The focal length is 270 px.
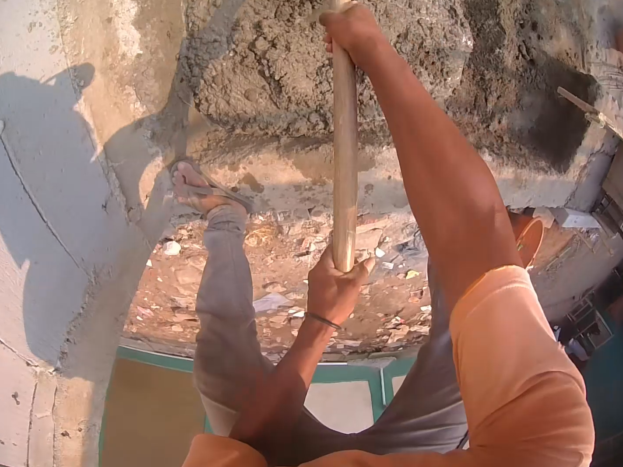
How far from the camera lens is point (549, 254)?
120.9cm

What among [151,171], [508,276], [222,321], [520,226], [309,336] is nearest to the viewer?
[508,276]

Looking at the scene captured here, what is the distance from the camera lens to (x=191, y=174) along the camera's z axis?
2.042 ft

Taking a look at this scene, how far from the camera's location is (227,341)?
17.54 inches

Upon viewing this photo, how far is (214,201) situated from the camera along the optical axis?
0.634 m

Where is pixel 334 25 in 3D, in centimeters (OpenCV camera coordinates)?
(3.0, -26.0, 26.0)

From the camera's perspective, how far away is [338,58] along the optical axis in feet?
0.986

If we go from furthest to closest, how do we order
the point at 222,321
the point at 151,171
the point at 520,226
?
the point at 520,226 > the point at 151,171 > the point at 222,321

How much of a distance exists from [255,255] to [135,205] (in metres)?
0.628

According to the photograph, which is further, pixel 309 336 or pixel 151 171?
pixel 151 171

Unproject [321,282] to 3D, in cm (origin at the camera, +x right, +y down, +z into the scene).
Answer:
(1.3, 6.8, 37.0)

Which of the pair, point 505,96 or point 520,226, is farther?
point 520,226

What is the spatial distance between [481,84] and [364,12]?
2.115ft

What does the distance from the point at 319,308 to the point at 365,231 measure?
69.1 cm

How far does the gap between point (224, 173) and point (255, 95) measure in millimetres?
215

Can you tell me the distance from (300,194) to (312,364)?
0.477m

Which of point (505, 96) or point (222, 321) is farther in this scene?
point (505, 96)

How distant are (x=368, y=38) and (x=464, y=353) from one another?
333 mm

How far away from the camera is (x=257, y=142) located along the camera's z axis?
2.173 feet

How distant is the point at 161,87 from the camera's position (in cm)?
47.6

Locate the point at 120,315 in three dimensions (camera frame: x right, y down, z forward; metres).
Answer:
(-0.413, 0.182, 0.454)

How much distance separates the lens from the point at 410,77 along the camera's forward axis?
231mm

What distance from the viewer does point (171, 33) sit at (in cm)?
44.1
